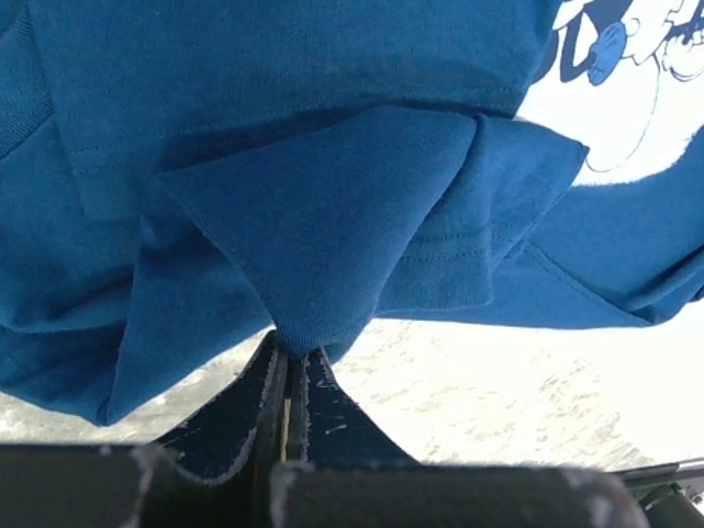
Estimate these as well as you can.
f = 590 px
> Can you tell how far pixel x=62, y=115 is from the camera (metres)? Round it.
0.16m
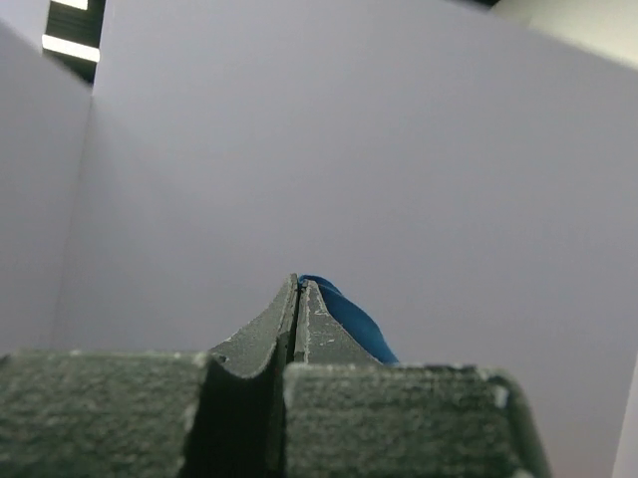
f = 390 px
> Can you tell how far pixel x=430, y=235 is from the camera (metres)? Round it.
0.74m
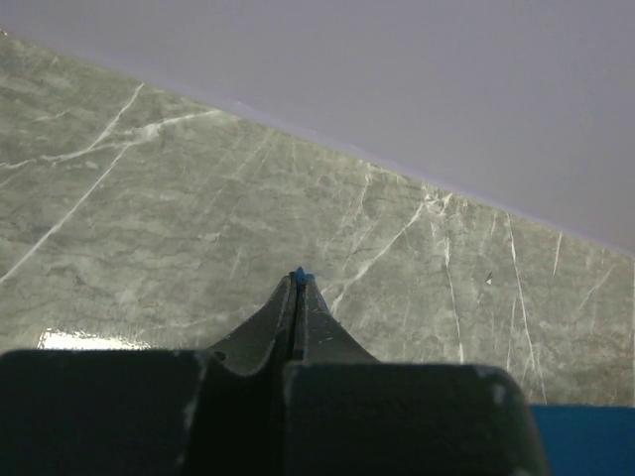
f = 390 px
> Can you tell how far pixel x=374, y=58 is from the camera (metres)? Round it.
0.30m
